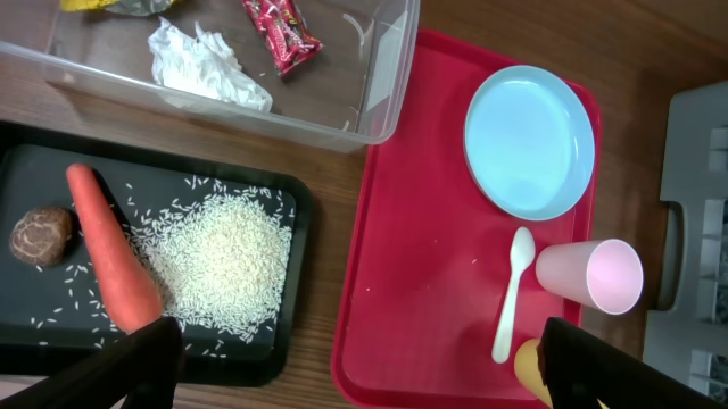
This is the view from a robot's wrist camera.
the black tray at (39, 151) fingertip range (metres) = 0.361
gripper-frame vertical shift to the red wrapper at (276, 17) (metres; use signs: + is down) = -0.079
the red wrapper at (276, 17) depth value (metres) = 0.350
the white spoon at (524, 245) forward separation from the gripper tips along the gripper's pointing direction (metres) = 0.301
fingertips → the carrot at (130, 294) (metres) = 0.274
